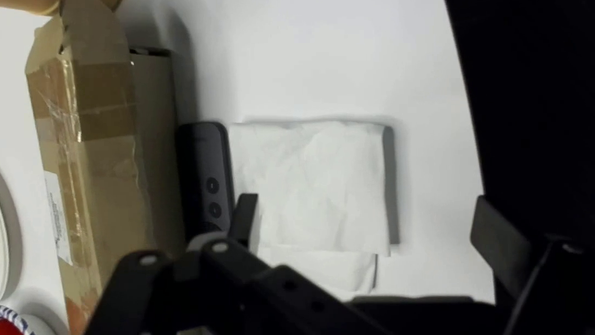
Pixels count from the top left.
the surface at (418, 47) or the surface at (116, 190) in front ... the surface at (418, 47)
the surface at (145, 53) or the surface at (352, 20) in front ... the surface at (352, 20)
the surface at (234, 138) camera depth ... 0.299 m
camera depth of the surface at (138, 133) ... 0.270 m
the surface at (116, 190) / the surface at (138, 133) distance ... 0.040 m
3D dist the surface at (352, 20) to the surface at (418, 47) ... 0.044 m
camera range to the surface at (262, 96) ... 0.285 m
